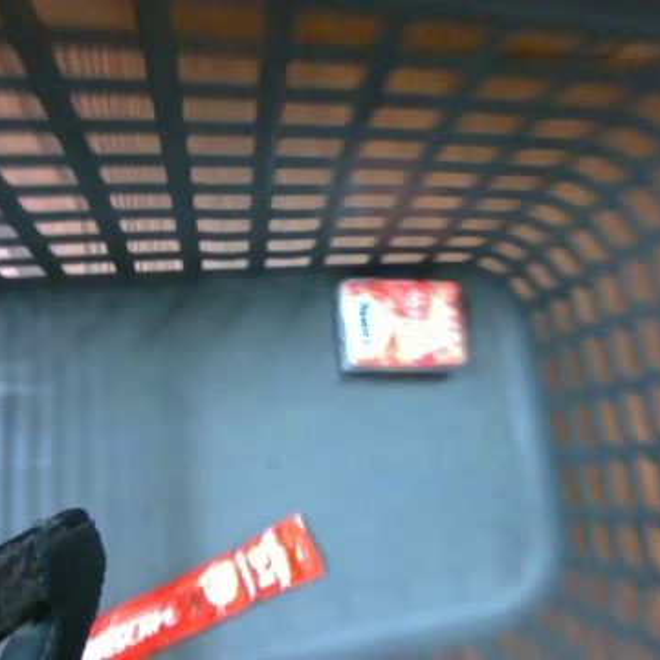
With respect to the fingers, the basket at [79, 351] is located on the left.
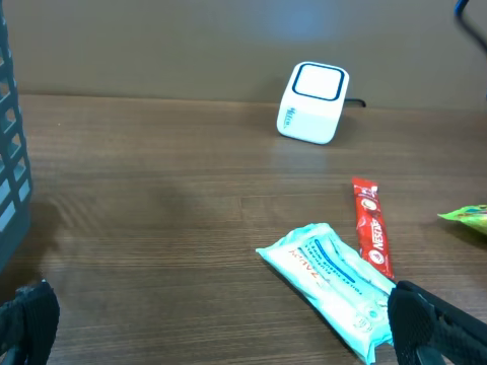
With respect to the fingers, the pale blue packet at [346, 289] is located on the right.
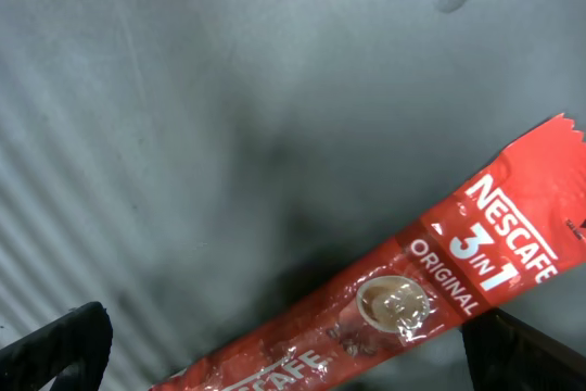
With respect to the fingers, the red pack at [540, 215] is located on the right.
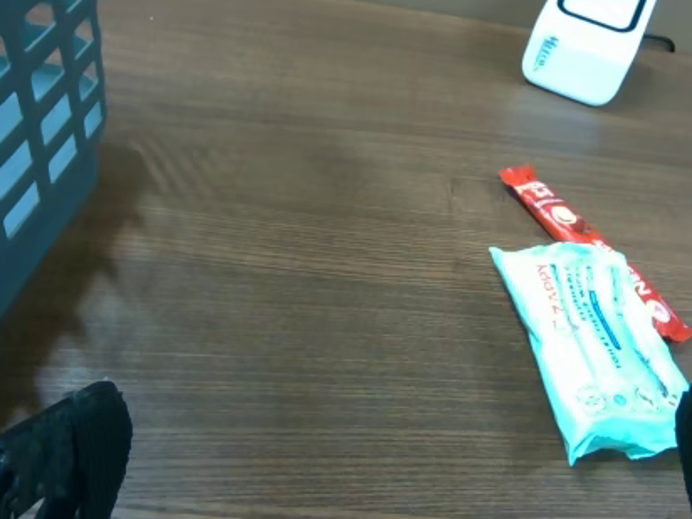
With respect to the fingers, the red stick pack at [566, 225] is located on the right.
